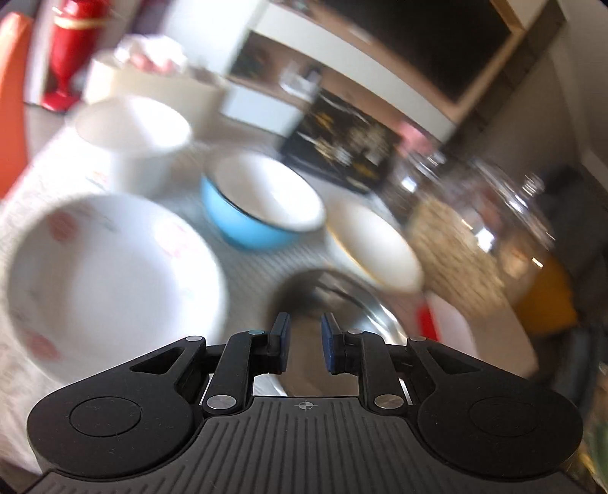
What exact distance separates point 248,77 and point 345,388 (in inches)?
71.15

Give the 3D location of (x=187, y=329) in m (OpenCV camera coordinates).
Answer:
(-0.095, 0.064, 0.210)

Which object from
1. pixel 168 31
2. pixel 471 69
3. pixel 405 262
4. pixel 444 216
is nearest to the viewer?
pixel 405 262

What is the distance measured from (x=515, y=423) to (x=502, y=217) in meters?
0.469

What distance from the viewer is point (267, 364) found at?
0.094 m

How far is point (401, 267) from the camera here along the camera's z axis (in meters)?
0.393

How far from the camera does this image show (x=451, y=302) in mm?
435

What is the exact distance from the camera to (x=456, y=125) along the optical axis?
2016mm

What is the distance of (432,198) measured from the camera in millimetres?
504

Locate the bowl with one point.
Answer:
(342,304)

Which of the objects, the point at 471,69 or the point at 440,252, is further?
the point at 471,69

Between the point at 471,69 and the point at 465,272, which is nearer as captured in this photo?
the point at 465,272

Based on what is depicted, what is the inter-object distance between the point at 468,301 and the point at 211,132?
1.746ft

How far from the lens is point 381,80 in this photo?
1615mm

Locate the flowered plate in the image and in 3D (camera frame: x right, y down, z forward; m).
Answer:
(110,274), at (-0.171, 0.021, 0.208)

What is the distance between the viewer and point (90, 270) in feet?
0.647

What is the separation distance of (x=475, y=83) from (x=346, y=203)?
7.786 ft

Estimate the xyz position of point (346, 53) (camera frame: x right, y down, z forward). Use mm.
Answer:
(253, -1203, 1424)

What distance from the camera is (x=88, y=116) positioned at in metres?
0.232
